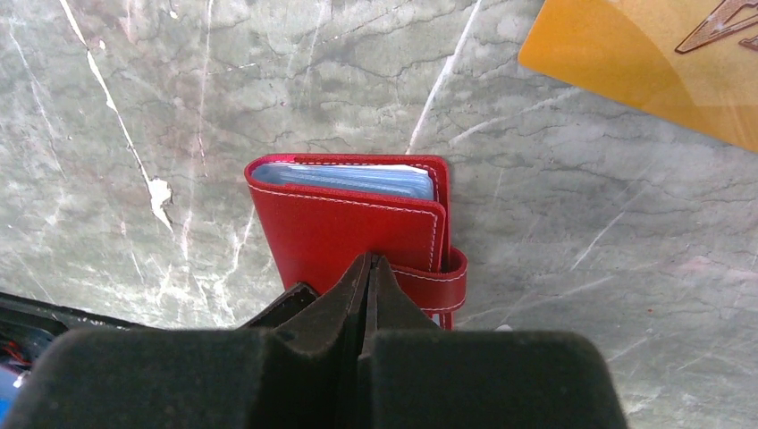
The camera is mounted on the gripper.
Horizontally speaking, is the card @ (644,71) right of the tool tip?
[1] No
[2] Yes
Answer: 2
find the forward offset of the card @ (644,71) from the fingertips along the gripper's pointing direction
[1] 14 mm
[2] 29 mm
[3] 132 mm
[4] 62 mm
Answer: 1
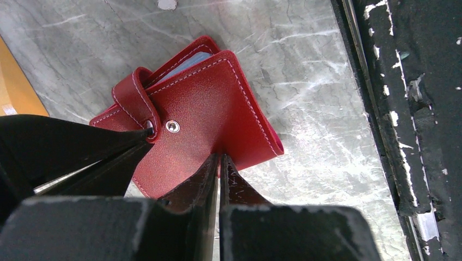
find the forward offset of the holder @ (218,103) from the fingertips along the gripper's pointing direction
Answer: 10 mm.
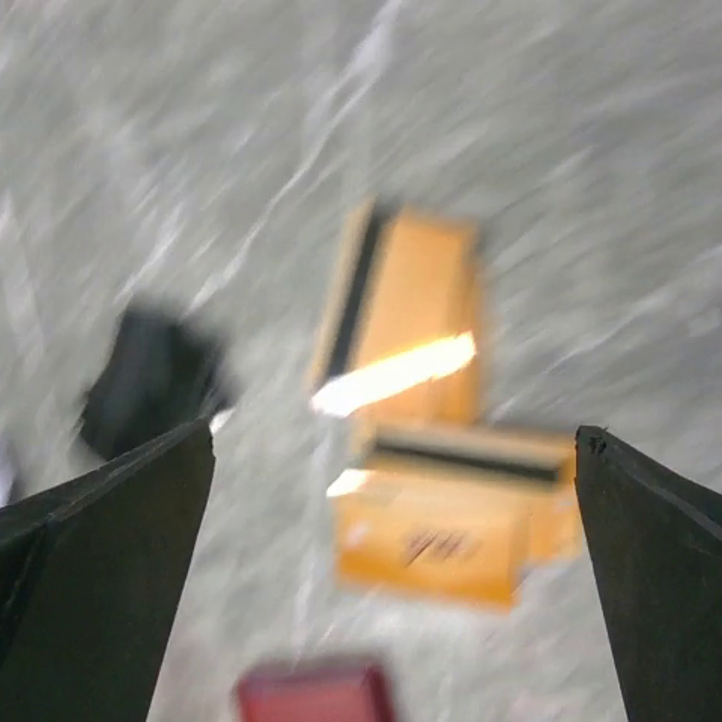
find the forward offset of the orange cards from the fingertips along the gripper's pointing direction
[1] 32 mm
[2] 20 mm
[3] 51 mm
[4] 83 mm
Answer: 3
